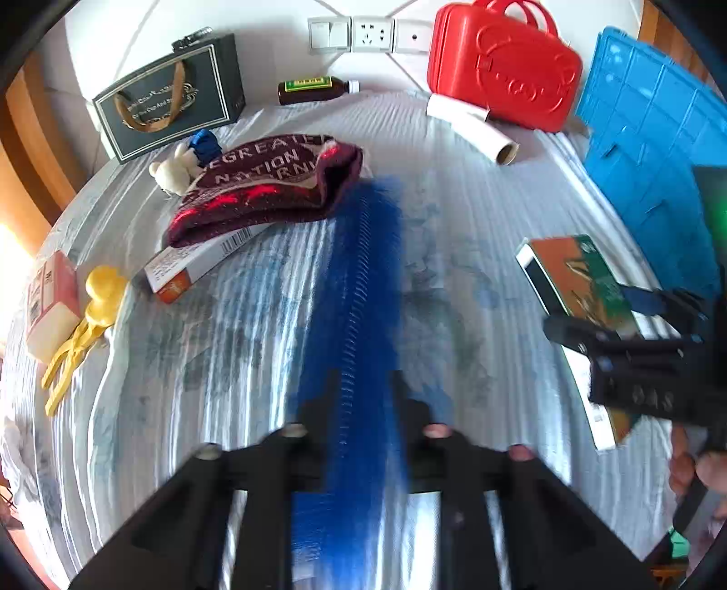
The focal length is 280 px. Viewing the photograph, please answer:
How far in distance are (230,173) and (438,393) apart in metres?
0.288

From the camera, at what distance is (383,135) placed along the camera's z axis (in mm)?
343

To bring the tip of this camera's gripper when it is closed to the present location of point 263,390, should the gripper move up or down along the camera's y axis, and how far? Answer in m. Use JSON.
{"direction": "down", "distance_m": 0.022}

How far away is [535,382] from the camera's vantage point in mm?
182

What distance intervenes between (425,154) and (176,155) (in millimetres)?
326

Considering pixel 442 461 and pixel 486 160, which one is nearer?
pixel 442 461

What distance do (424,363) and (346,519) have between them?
0.119 meters

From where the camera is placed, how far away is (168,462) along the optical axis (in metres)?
0.143

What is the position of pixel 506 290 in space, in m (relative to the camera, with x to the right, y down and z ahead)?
(0.126, -0.014, 0.221)

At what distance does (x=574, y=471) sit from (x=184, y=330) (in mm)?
337

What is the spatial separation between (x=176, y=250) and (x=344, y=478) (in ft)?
0.747

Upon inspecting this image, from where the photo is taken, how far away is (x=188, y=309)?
8.03 inches

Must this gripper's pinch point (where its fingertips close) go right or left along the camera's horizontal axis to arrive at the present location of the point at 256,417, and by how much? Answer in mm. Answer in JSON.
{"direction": "left", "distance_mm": 70}

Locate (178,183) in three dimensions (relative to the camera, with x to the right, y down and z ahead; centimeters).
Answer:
(-22.5, -15.1, 26.3)

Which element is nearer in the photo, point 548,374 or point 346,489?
point 346,489

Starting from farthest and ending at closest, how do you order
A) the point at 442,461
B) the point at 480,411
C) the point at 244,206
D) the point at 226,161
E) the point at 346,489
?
the point at 226,161
the point at 244,206
the point at 480,411
the point at 346,489
the point at 442,461

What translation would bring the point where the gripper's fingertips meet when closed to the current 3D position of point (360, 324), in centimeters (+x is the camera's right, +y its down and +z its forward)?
(-0.1, -2.2, 7.0)

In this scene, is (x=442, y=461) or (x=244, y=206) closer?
(x=442, y=461)

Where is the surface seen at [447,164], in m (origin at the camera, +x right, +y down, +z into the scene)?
(0.109, -0.182, 0.312)

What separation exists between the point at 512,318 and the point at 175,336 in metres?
0.280

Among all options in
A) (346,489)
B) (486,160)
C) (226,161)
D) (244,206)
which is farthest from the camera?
(486,160)

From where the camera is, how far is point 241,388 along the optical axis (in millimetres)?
176

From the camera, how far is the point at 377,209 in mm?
261

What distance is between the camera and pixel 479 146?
12.67 inches

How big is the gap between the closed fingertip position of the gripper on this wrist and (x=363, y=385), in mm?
52

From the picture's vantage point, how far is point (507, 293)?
0.721ft

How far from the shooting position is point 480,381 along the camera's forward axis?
0.183m
